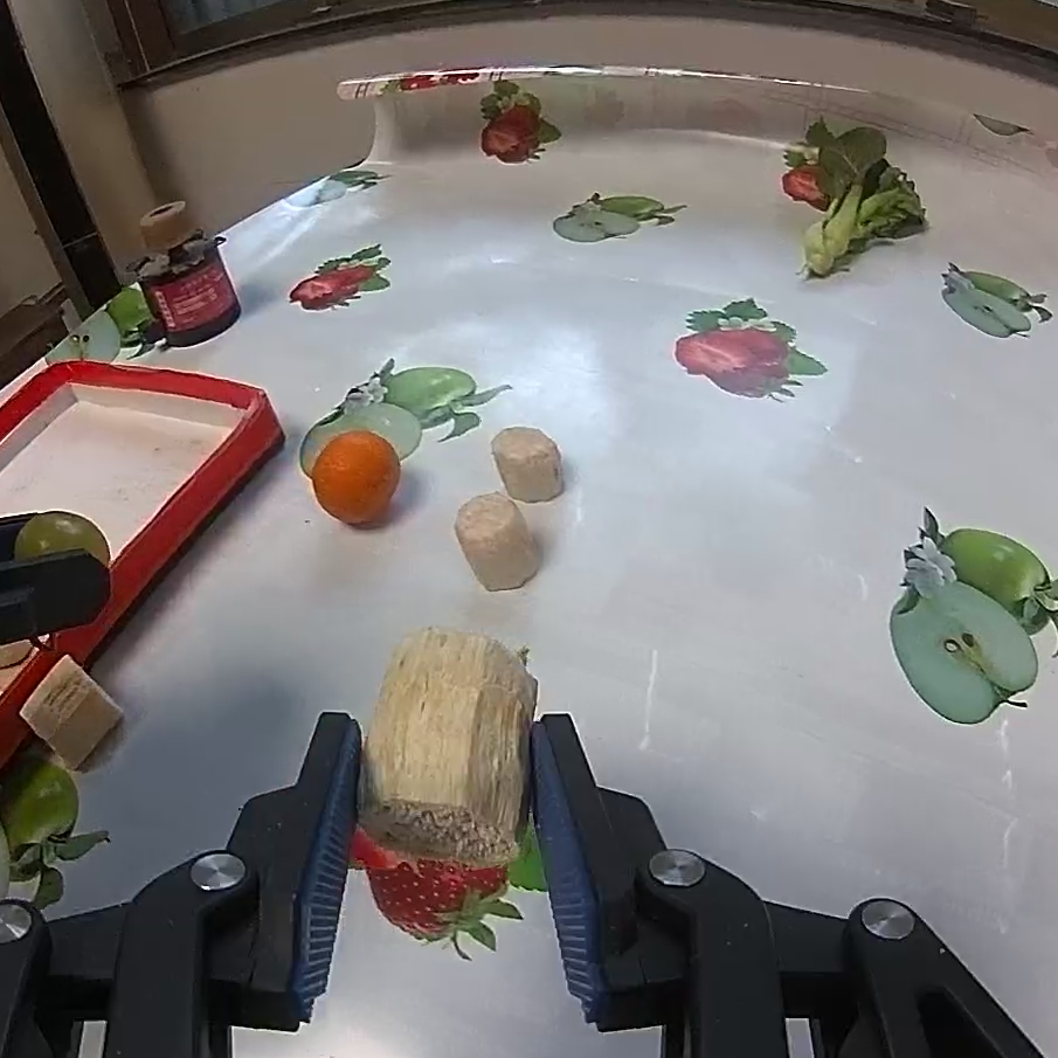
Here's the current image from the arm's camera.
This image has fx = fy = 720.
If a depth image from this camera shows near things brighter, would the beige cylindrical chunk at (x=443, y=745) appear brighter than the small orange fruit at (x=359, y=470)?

yes

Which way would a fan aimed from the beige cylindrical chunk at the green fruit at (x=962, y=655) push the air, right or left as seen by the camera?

right

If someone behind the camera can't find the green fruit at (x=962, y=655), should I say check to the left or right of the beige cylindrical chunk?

right

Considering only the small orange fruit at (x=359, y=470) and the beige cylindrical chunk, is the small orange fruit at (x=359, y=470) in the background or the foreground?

the background

